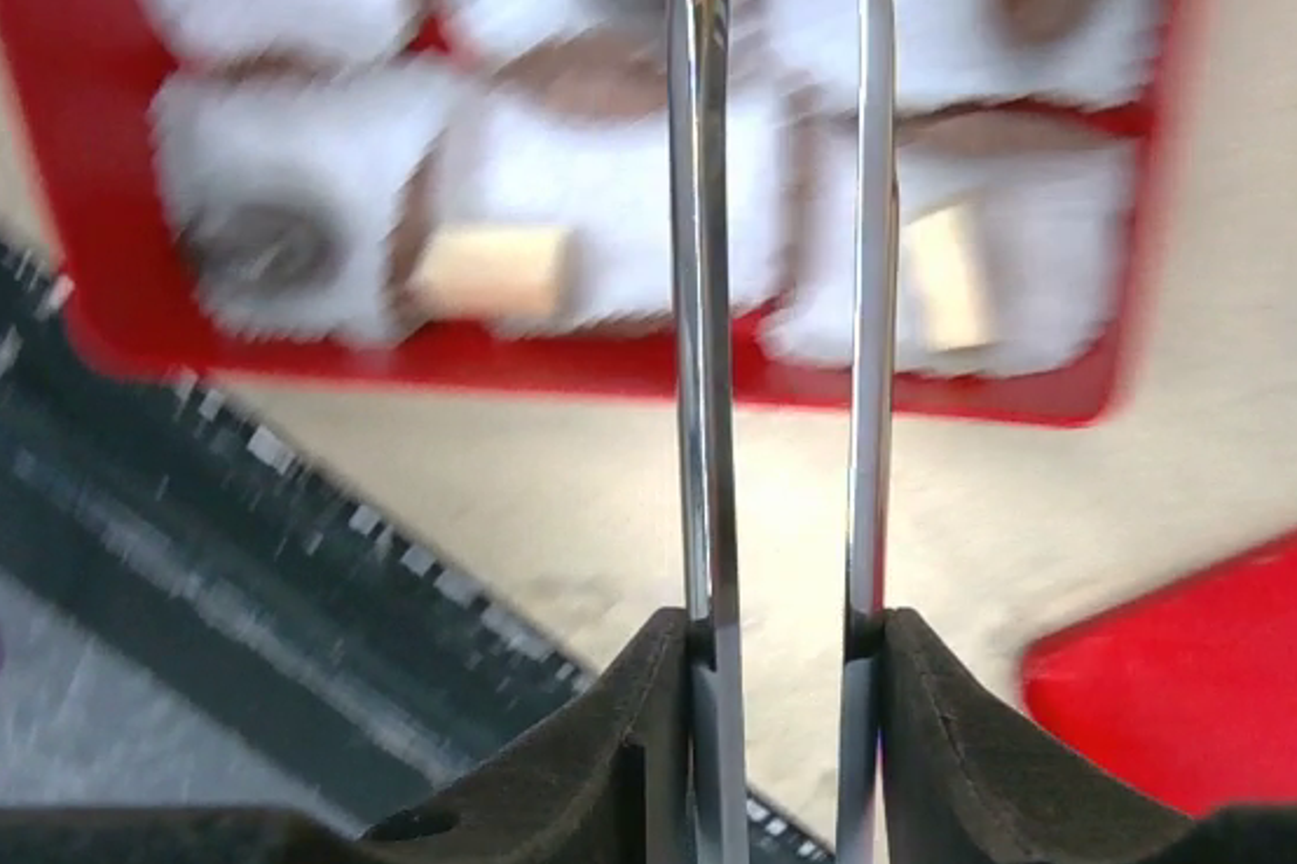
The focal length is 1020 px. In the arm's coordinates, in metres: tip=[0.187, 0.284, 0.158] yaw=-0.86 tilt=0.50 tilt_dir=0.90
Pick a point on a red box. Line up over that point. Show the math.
Red box: pixel (80, 43)
Where the gripper would land: (841, 400)
Gap right in the picture ~ -0.176 m
Gap up in the picture ~ 0.084 m
Picture right, in the arm's axes = (cos(yaw), sin(yaw)) = (cos(-0.86), sin(-0.86)) = (0.652, -0.758)
Picture up, in the arm's axes = (-sin(yaw), cos(yaw)) = (0.758, 0.652)
Move = gap right * picture right + gap up * picture up = -0.176 * (0.652, -0.758) + 0.084 * (0.758, 0.652) = (-0.051, 0.188) m
New position = tip + move = (0.187, 0.284) + (-0.051, 0.188) = (0.136, 0.472) m
Length of the move = sqrt((-0.051)**2 + 0.188**2) = 0.195 m
Lined up already (within 0.02 m)? 0.195 >= 0.02, so no
